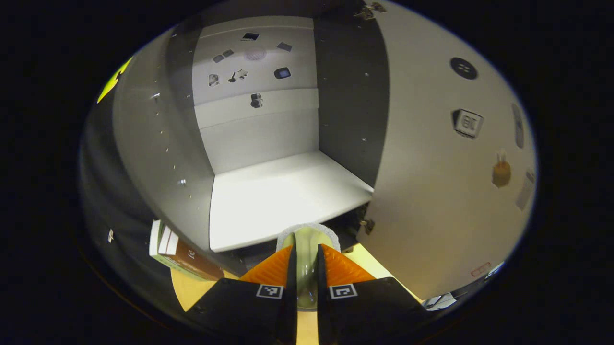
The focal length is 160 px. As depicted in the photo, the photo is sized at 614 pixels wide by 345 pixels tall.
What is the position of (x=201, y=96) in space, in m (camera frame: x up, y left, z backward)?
(0.236, 0.274, -0.284)

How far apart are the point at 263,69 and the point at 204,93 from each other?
176mm

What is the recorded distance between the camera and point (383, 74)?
190 millimetres

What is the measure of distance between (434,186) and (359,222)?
0.252 m

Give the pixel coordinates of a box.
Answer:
[182, 251]

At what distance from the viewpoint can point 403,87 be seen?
0.166m

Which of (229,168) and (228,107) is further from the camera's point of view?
(229,168)

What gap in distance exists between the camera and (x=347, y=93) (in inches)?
11.96

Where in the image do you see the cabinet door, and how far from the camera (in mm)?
(431, 167), 169 mm

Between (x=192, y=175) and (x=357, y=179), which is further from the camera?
(x=357, y=179)

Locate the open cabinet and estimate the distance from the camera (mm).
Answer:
[268,143], 455 mm

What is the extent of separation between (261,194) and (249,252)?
216 millimetres

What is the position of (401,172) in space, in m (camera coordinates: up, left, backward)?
(0.006, -0.166, -0.229)

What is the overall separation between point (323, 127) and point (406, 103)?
31.3 centimetres

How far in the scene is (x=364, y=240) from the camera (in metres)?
0.366

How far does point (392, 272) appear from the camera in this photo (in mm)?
271

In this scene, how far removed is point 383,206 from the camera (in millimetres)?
286

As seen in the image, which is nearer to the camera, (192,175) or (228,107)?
(192,175)

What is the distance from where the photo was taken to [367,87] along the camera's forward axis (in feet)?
0.789

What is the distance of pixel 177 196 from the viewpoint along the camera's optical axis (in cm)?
15.5
